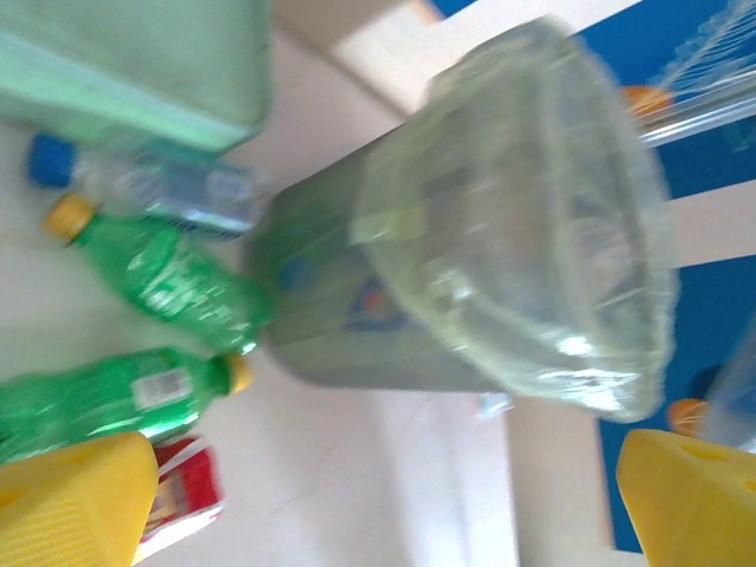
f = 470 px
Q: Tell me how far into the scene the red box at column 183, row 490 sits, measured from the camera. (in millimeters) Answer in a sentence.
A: The z-distance from the camera to the red box at column 183, row 490 is 281 mm.
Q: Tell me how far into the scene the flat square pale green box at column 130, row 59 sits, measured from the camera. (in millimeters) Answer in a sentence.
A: The z-distance from the camera to the flat square pale green box at column 130, row 59 is 272 mm.
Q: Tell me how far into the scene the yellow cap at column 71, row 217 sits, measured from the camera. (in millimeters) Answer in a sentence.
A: The z-distance from the camera to the yellow cap at column 71, row 217 is 274 mm.
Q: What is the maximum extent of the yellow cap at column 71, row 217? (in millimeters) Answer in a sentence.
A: Tip to tip, the yellow cap at column 71, row 217 measures about 28 mm.
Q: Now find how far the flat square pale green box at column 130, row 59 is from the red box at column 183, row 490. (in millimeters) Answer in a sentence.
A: The direct distance between the red box at column 183, row 490 and the flat square pale green box at column 130, row 59 works out to 260 mm.
